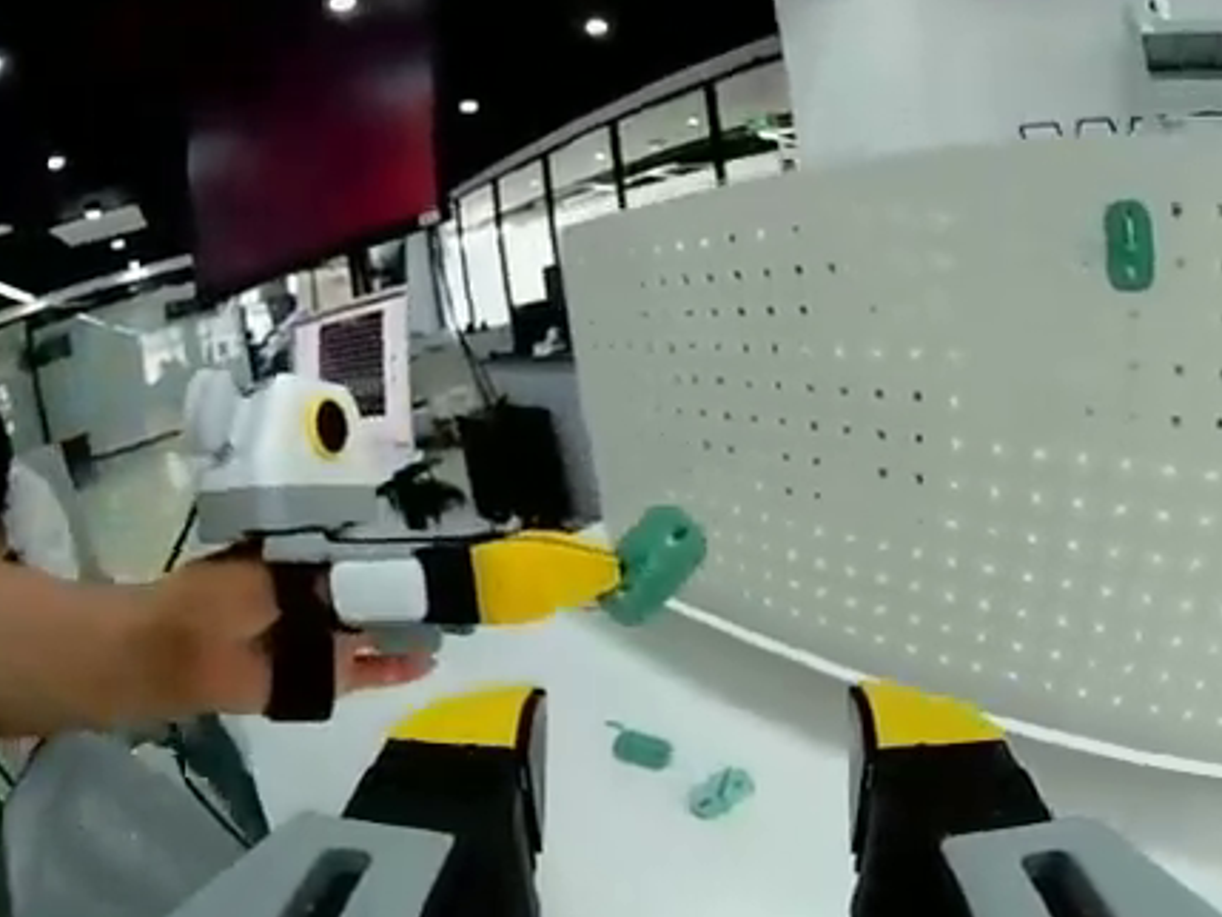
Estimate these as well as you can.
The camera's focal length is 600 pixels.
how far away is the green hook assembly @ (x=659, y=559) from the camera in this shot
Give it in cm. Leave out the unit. 19.2
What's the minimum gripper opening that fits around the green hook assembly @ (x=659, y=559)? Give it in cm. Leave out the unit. 2.7
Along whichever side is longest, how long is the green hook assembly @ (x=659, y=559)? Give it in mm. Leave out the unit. 41
